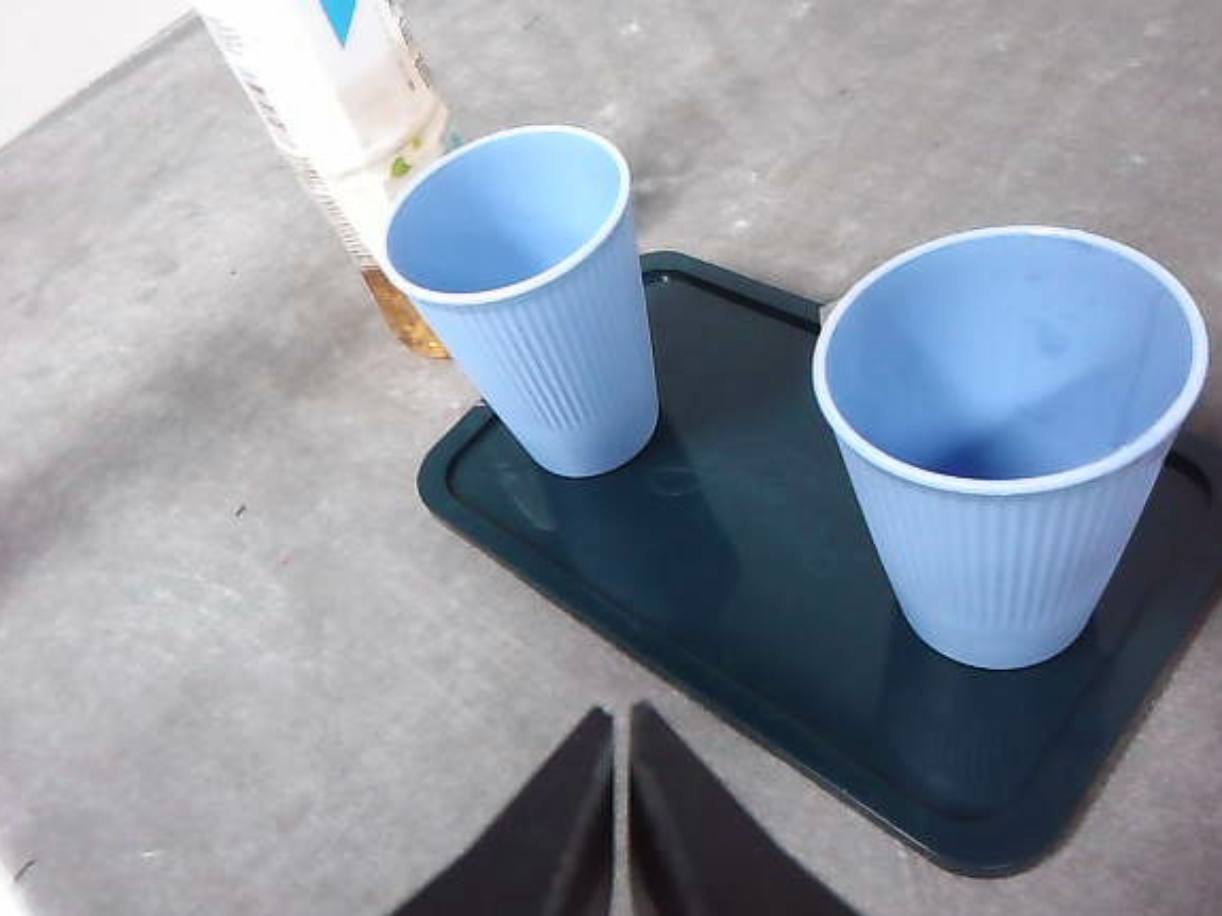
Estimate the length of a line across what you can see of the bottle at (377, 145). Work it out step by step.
Real size ~ 6.2 cm
Edge pixels: (306, 188), (445, 106)
Size in pixels = sqrt((445 - 306)**2 + (188 - 106)**2) = 161 px
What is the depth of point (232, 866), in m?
0.32
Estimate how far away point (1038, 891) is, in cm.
25.3
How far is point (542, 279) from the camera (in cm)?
28.0
